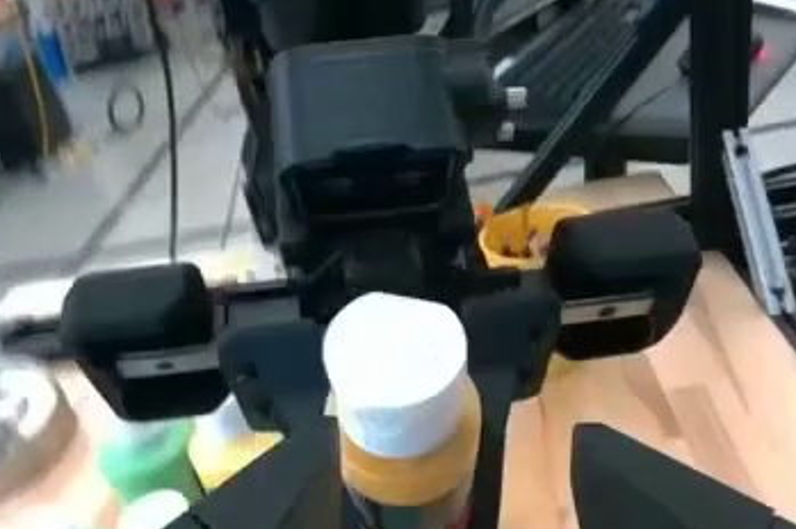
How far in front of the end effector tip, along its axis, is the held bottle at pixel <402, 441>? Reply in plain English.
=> The forward distance from the fingertips along the gripper's axis to the held bottle at pixel <402, 441> is 1.8 cm.
